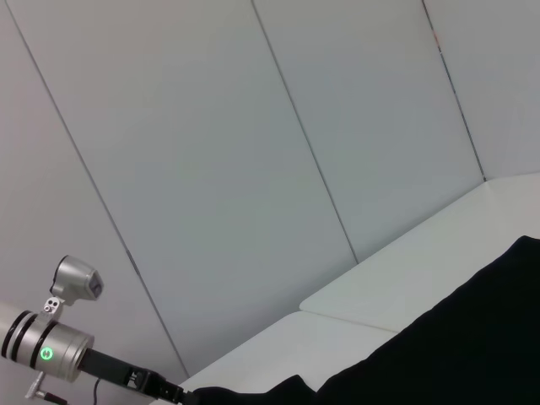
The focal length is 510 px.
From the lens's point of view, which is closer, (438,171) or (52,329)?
(52,329)

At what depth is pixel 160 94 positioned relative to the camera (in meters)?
0.883

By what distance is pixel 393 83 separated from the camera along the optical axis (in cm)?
108.1

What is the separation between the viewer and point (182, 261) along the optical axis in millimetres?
907

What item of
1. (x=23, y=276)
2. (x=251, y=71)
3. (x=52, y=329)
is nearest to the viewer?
(x=52, y=329)

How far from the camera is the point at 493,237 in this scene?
865mm

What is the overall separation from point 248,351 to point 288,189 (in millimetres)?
315

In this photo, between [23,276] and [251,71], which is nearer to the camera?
[23,276]

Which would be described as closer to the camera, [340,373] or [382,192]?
[340,373]

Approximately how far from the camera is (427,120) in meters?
1.121

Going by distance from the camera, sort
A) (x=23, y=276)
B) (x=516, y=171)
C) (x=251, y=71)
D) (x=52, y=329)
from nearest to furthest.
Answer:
(x=52, y=329) < (x=23, y=276) < (x=251, y=71) < (x=516, y=171)

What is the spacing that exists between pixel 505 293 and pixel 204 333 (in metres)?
0.514

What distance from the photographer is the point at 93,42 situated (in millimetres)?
836

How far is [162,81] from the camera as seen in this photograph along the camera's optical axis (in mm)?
883

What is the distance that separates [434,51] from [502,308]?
26.68 inches

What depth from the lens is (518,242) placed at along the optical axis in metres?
0.779

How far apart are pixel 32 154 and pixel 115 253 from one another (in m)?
0.202

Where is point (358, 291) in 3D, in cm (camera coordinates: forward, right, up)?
(89.1, 14.5, -15.2)

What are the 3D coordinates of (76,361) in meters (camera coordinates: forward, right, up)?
(0.566, -0.218, -0.173)

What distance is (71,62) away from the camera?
82.4 cm

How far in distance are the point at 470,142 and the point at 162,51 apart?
0.712 meters

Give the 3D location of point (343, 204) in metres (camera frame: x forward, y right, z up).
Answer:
(1.042, 0.141, -0.001)

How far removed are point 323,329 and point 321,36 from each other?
56.3 cm
